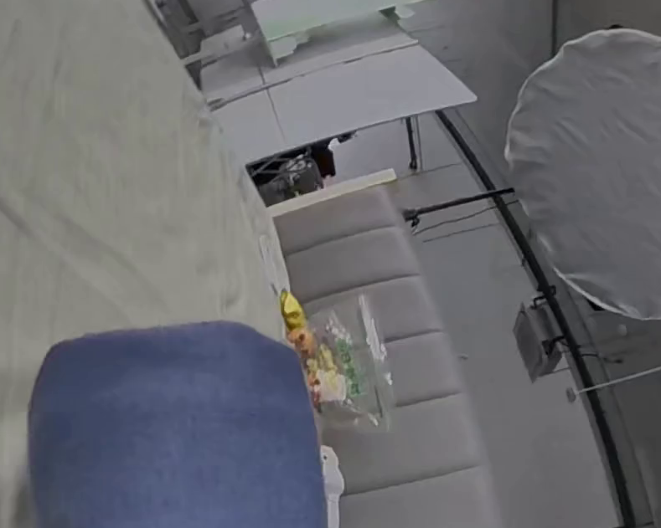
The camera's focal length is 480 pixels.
### Given 9m, is pixel (588, 492) nearer the camera than that? Write 1 for yes and 0 for no.
1

### Given 0.2m, is pixel (59, 315) nearer the camera than that? Write 1 for yes and 0 for no.
0

### Given 8m, is pixel (347, 24) nearer the camera than that? Write 1 for yes and 0 for no.
1

### Given 2.2m, is pixel (475, 469) nearer the camera than that? Write 1 for yes and 0 for no.
1

### Given 3m, is pixel (538, 55) nearer the camera than that? Write 1 for yes and 0 for no.
0

### Given 4.2m, is pixel (429, 158) nearer the camera than that? Write 1 for yes and 0 for no.
0

### Camera-to-pixel (551, 154) range?
~1.41m

### Please determine how far apart pixel (59, 315) and pixel (588, 492) are.
~7.29m

